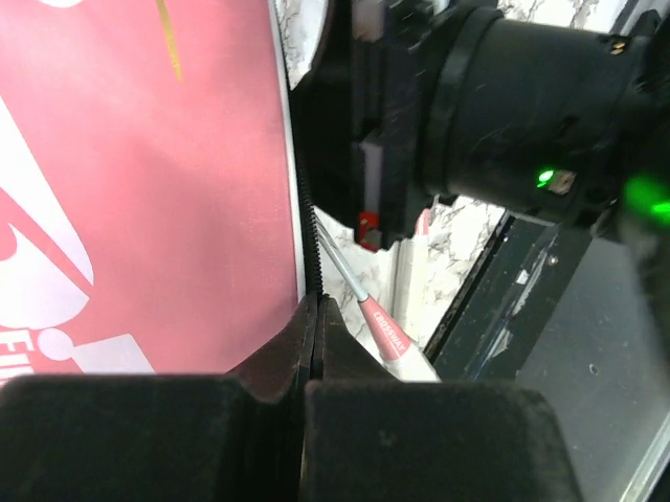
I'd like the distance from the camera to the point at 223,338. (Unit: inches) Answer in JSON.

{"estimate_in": 7.1}

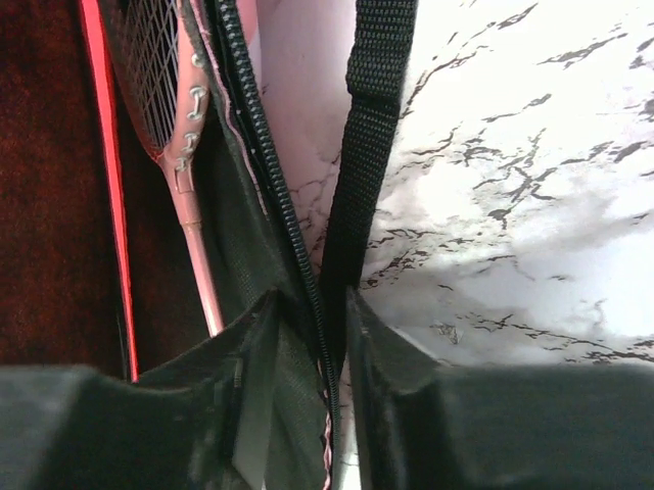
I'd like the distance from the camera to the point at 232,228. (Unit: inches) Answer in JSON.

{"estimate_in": 6.6}

